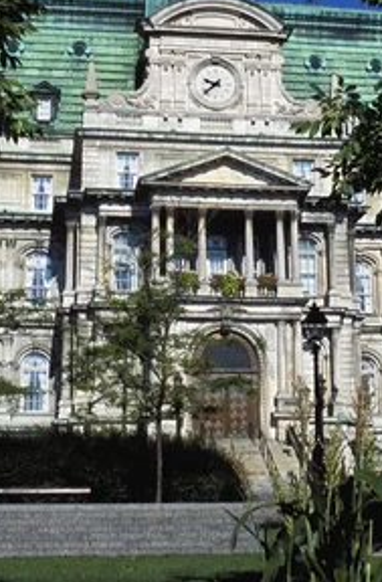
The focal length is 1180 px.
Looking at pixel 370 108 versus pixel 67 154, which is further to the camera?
pixel 67 154

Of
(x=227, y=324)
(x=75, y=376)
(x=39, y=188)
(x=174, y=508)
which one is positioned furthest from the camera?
(x=39, y=188)

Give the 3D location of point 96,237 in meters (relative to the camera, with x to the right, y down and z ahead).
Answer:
(-4.26, -2.41, 53.35)

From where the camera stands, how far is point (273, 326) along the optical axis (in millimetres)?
51304

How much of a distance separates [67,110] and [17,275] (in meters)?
9.56

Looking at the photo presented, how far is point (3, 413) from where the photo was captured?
54.1 meters

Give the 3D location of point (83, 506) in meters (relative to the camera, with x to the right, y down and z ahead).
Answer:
(-2.45, 4.93, 28.09)

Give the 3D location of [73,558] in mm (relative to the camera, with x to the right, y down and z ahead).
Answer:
(-2132, 4877, 22455)

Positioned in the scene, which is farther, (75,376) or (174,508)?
(75,376)

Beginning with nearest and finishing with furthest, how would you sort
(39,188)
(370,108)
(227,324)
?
1. (370,108)
2. (227,324)
3. (39,188)

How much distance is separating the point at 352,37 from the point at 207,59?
14.5 metres

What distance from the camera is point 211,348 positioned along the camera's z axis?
166 feet

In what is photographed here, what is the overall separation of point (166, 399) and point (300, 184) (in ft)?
54.5

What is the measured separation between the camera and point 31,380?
5663 centimetres

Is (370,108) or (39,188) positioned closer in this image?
(370,108)

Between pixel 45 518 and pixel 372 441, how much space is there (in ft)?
63.8

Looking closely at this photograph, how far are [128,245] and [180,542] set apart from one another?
29.8 metres

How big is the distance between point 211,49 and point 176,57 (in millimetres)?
1703

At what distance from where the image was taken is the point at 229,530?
25.9m

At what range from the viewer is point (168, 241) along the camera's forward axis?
49017 mm

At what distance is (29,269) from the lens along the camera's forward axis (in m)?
58.3

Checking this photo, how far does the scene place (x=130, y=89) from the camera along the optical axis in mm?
60868

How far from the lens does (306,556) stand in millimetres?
7443
